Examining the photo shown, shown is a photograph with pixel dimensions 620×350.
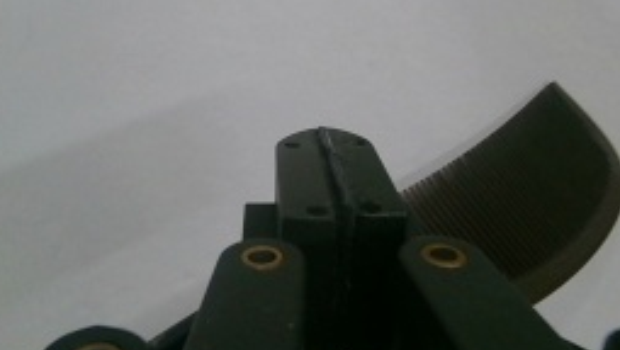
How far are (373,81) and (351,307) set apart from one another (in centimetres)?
11.7

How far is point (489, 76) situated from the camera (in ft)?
0.685

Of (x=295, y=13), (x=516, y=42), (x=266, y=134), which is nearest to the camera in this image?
(x=266, y=134)

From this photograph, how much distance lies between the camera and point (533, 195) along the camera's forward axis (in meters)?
0.192

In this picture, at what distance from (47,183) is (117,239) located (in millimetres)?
24

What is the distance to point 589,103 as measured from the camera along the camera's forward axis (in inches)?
8.88

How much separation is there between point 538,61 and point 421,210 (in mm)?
95

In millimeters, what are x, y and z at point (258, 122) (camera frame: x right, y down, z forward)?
(-16, -16, 163)

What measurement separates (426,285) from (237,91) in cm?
10.9

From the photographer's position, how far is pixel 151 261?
5.41 inches

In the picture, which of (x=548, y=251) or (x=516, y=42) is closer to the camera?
(x=548, y=251)

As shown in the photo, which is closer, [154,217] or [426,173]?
[154,217]

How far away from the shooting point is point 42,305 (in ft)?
0.408

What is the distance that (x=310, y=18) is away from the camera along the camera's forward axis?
0.186m

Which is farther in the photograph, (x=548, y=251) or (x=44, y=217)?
(x=548, y=251)

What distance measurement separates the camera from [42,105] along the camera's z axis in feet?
0.459

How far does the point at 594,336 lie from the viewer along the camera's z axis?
0.605 feet

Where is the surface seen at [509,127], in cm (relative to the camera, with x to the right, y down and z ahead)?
(7.3, -1.8, 20.1)

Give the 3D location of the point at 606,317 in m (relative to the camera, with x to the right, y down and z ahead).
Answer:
(0.101, 0.048, 0.189)

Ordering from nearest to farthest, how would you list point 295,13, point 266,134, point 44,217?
point 44,217 < point 266,134 < point 295,13

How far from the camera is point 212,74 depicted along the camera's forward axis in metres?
0.163

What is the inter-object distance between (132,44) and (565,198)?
15.8 centimetres
